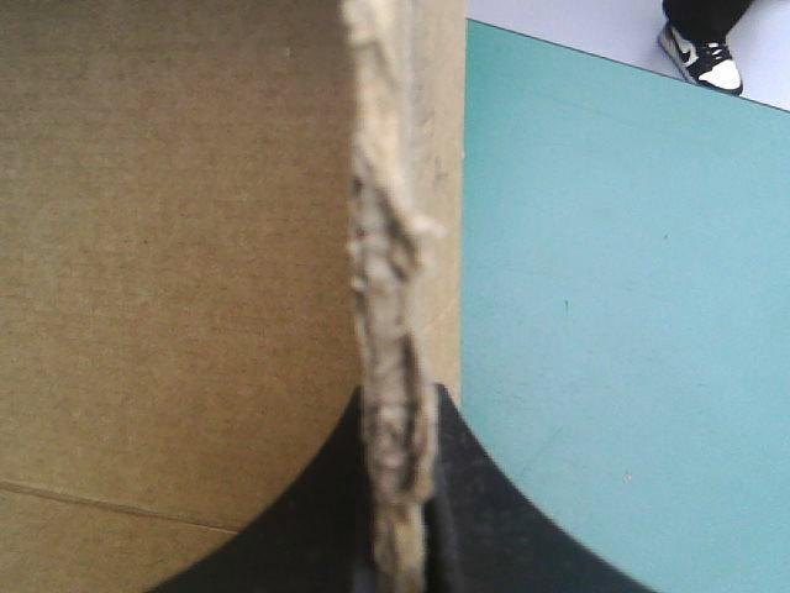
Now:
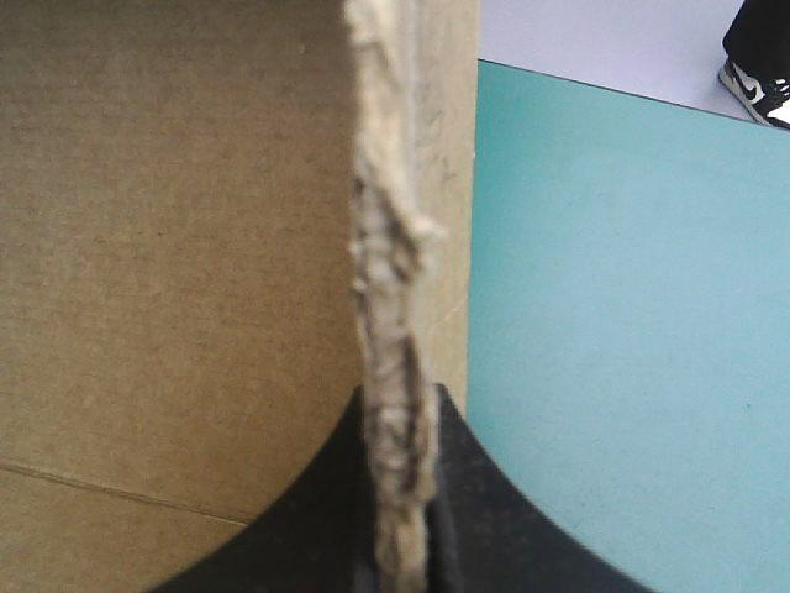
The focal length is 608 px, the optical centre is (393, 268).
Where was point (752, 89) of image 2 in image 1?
[686, 52]
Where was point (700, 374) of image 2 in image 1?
[526, 276]
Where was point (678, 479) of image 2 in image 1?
[495, 361]
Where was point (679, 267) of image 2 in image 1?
[522, 185]
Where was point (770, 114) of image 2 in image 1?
[702, 77]
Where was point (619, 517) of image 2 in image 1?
hidden
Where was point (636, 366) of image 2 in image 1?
[474, 268]
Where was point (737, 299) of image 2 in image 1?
[566, 214]
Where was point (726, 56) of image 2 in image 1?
[665, 19]
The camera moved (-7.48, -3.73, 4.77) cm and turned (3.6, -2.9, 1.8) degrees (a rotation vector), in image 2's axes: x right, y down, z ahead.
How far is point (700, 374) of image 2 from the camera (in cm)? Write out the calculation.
In image 1: (526, 276)
Lens distortion: small
Without the rotation = (526, 276) rotated by (-3.6, 2.9, -1.8) degrees = (560, 310)
Shift in x = 560 - 700 = -140 px
Pixels from centre = 560 - 393 = 167 px
Depth = (focal length * move right - pixels from centre * move ahead) / shift = (608 * (-7.48) - 167 * 4.77) / (-140) = (-4547.84 - 796.59) / (-140) = -5344.43 / (-140) = 38.2 cm
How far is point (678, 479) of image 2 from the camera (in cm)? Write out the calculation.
In image 1: (495, 361)
Lens distortion: small
Without the rotation = (495, 361) rotated by (-3.6, 2.9, -1.8) degrees = (532, 398)
Shift in x = 532 - 678 = -146 px
Pixels from centre = 532 - 393 = 139 px
Depth = (focal length * move right - pixels from centre * move ahead) / shift = (608 * (-7.48) - 139 * 4.77) / (-146) = (-4547.84 - 663.03) / (-146) = -5210.87 / (-146) = 35.7 cm
